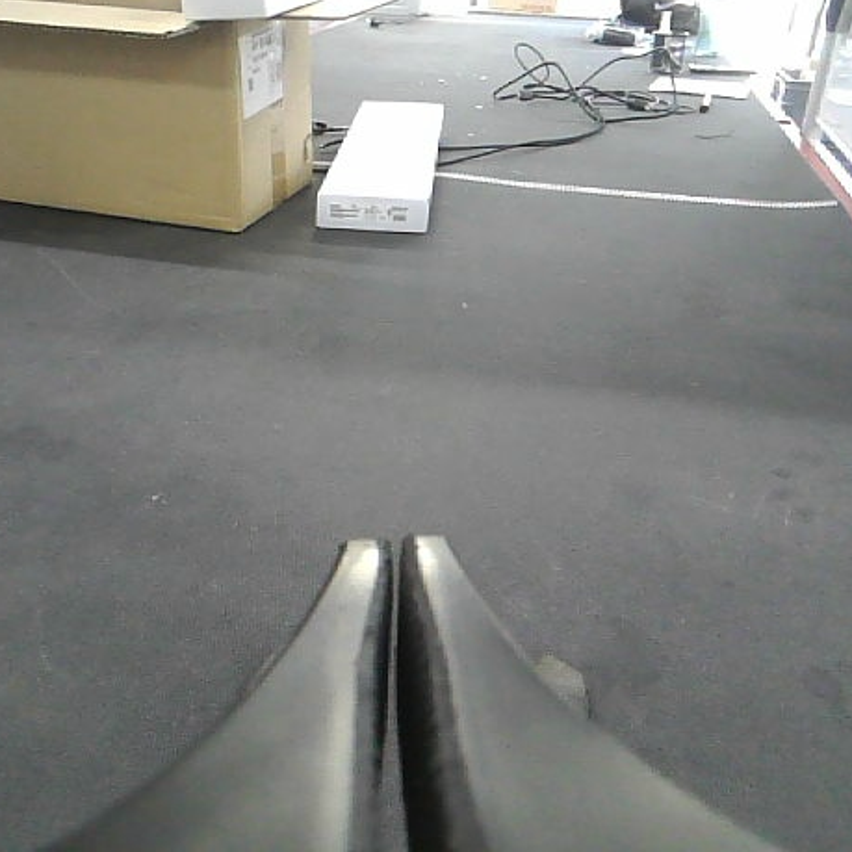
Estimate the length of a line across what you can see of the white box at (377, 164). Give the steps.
Physical size: about 13.4 cm
Edges: (336, 159), (434, 173)
Size in the image = sqrt((434 - 336)^2 + (173 - 159)^2) = 99 px
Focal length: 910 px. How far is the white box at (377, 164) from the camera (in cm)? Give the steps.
Distance = focal length * physical size / size in the image = 910 * 13.4 / 99 = 123.2 cm
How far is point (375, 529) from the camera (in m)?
0.59
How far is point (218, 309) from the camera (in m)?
0.90
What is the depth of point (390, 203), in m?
1.11
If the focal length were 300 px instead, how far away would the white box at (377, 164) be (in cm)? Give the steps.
Distance = focal length * physical size / size in the image = 300 * 13.4 / 99 = 40.6 cm
